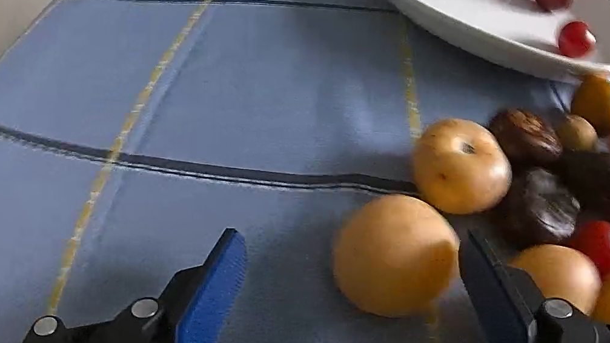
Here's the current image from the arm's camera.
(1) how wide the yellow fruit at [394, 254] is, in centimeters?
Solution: 4.3
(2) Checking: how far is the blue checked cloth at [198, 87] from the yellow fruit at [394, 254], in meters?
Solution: 0.150
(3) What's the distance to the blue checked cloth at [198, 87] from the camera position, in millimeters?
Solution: 202
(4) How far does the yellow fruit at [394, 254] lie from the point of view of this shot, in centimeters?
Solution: 11.5
